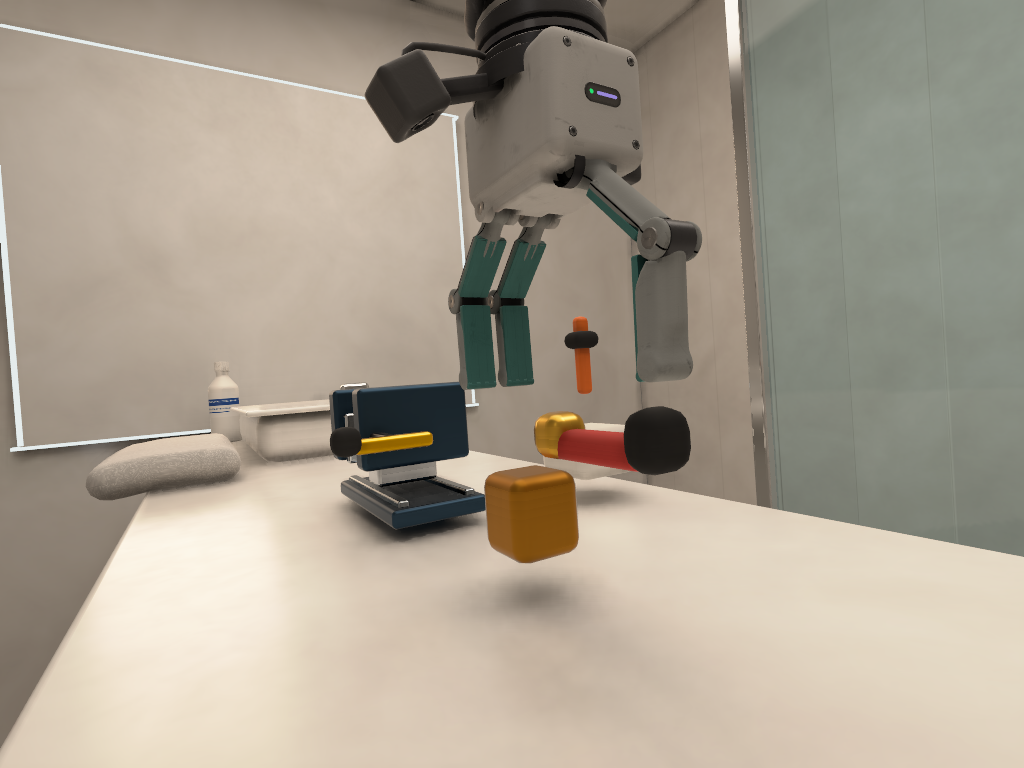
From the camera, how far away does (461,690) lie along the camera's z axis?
25.3cm

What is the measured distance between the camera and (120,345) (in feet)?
5.754

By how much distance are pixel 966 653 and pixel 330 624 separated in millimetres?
339

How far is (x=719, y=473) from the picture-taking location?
254.0 cm

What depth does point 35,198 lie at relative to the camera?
5.431ft

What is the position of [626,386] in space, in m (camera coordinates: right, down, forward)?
(0.620, 0.014, 2.901)

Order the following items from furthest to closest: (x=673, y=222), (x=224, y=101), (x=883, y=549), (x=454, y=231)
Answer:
(x=454, y=231)
(x=224, y=101)
(x=883, y=549)
(x=673, y=222)

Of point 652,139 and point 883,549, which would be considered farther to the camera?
point 652,139

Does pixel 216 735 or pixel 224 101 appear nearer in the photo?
pixel 216 735

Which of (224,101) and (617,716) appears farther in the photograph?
(224,101)

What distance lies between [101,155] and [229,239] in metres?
0.431

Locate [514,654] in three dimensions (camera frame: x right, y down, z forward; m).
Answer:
(0.001, 0.143, 0.282)

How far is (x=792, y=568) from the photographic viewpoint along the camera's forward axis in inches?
14.61

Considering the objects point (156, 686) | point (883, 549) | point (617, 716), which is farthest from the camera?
point (883, 549)

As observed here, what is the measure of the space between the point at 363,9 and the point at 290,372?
1.542 metres

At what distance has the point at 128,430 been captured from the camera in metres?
1.759

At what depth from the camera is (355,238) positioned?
84.52 inches

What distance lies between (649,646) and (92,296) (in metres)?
2.064

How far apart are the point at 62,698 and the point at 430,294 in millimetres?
2107

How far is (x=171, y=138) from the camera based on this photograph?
183.9cm

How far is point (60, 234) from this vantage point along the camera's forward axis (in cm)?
168.4

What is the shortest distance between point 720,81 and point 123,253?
2.475 metres

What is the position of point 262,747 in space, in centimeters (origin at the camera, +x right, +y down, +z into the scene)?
(-10.3, 15.1, 22.2)
